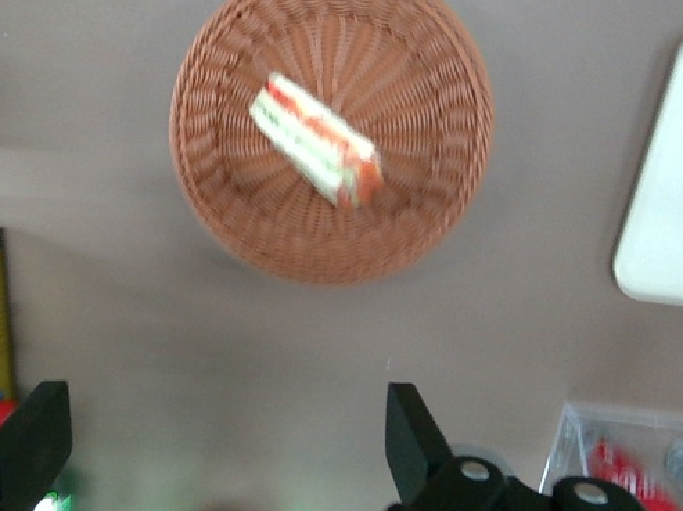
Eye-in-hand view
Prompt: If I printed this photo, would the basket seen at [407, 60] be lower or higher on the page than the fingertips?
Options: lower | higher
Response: higher

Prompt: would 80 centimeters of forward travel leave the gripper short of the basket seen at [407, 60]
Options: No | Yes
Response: No

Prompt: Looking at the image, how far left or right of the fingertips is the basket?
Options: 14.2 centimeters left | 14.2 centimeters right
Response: 14.2 centimeters right

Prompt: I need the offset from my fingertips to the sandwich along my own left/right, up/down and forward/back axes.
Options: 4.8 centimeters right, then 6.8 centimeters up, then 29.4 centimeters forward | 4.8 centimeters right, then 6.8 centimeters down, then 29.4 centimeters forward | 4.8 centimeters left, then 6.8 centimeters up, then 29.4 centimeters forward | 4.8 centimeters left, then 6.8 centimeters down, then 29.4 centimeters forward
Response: 4.8 centimeters right, then 6.8 centimeters up, then 29.4 centimeters forward

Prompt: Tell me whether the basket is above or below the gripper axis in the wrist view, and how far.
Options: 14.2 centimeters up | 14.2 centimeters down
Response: 14.2 centimeters up

